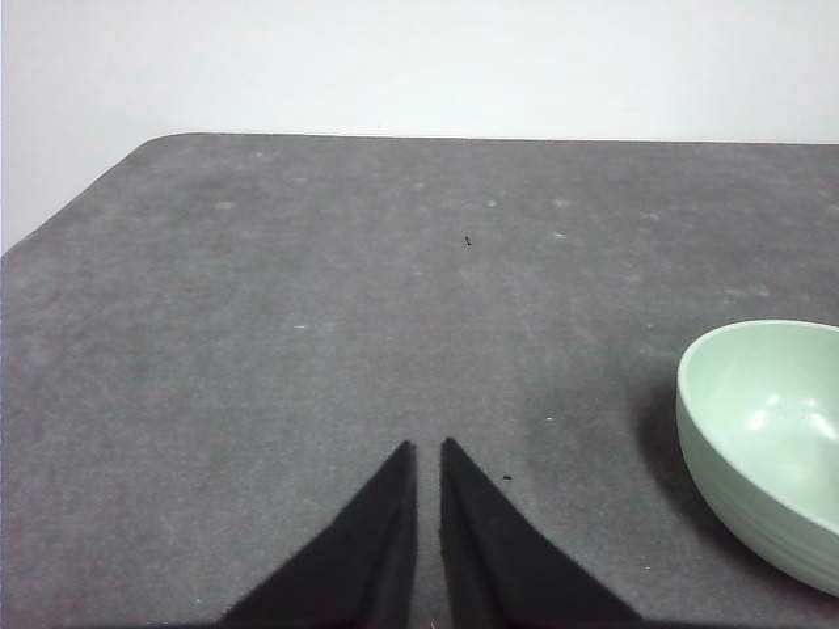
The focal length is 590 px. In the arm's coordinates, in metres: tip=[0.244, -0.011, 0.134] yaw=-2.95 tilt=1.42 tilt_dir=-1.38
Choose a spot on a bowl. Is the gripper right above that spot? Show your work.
Bowl: pixel (758, 380)
Where the gripper would land: below the picture
Error right in the picture ≈ 0.161 m
Error up in the picture ≈ 0.147 m
Picture right, in the arm's axes = (cos(yaw), sin(yaw)) = (cos(-2.95), sin(-2.95)) = (-0.982, -0.190)
Picture up, in the arm's axes = (-sin(yaw), cos(yaw)) = (0.190, -0.982)
Move = error right · picture right + error up · picture up = 0.161 · (-0.982, -0.190) + 0.147 · (0.190, -0.982) = (-0.130, -0.175) m
Goal = tip + move = (0.244, -0.011) + (-0.130, -0.175) = (0.114, -0.186) m
Length of the move = √((-0.130)² + (-0.175)²) = 0.218 m
Lined up (within 0.02 m)? 0.218 ≥ 0.02, so no
